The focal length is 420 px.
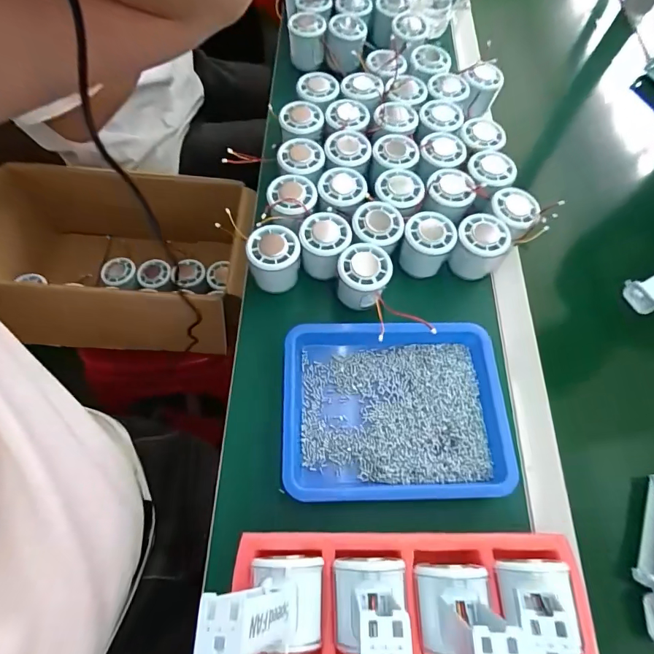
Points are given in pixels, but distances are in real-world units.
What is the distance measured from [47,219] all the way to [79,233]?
54 mm

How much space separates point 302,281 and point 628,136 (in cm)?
94.9

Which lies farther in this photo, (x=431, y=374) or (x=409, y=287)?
(x=409, y=287)

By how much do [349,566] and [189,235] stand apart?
2.055 ft

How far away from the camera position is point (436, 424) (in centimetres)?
41.9

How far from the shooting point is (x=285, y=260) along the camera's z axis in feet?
1.442

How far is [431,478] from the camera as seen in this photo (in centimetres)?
39.2

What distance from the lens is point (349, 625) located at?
0.299 metres

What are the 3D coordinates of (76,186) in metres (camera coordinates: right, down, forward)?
(-0.400, -0.224, 0.663)

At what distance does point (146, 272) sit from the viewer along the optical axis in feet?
2.304

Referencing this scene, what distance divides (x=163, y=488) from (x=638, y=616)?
0.493m

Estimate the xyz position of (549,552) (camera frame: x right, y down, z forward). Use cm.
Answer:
(18.1, 18.4, 33.9)

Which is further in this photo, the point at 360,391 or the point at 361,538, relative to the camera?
the point at 360,391

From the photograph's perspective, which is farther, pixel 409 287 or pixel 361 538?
pixel 409 287

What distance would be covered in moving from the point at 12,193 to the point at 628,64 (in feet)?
3.946

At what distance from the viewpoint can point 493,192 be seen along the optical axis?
49.0 centimetres

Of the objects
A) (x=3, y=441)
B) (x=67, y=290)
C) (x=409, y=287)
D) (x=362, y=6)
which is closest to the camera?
(x=3, y=441)

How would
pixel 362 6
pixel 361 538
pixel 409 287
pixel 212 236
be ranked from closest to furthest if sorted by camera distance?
pixel 361 538 < pixel 409 287 < pixel 362 6 < pixel 212 236

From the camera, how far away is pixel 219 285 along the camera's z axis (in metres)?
0.705

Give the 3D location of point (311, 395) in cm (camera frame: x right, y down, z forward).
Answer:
(-1.6, 7.1, 43.1)

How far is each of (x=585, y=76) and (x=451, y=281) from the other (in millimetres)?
781

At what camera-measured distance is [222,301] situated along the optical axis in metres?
0.579

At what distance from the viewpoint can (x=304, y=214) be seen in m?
0.472
